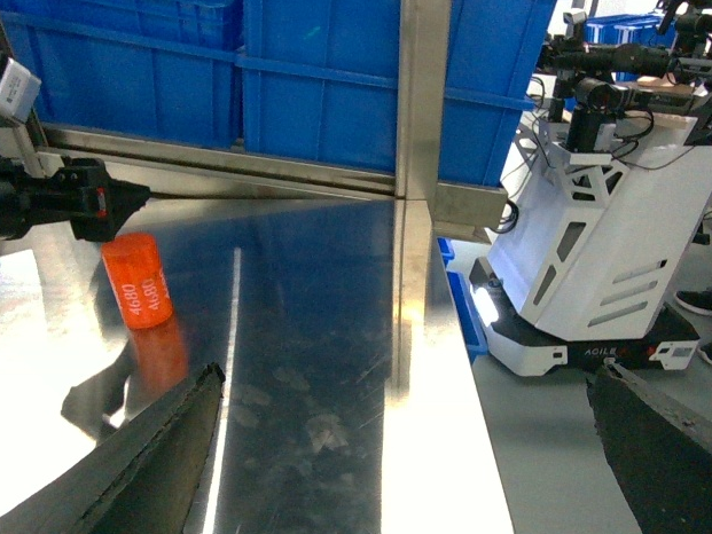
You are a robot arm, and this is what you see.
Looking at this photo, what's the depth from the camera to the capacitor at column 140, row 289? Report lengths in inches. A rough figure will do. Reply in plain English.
The camera is separated from the capacitor at column 140, row 289 by 17 inches.
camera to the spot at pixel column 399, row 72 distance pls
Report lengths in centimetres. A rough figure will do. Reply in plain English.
The camera sees the spot at pixel column 399, row 72 at a depth of 65 centimetres.
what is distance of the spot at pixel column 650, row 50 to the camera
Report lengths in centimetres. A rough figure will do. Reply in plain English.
The distance from the camera to the spot at pixel column 650, row 50 is 97 centimetres.
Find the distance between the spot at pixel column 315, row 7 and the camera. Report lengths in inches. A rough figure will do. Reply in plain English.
From the lens, the spot at pixel column 315, row 7 is about 27 inches away.
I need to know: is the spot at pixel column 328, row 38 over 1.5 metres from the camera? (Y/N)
N
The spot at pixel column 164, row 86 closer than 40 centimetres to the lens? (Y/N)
N
